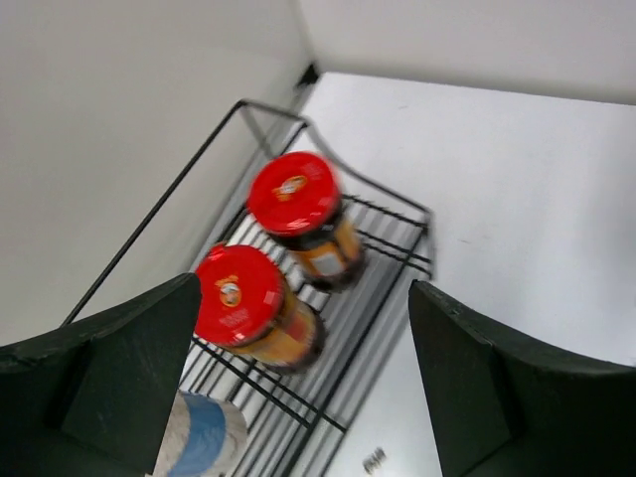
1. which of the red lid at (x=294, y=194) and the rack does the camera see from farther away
the rack
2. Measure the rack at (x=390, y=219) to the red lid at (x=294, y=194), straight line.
30.7 centimetres
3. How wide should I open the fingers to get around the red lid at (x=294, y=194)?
6.3 centimetres
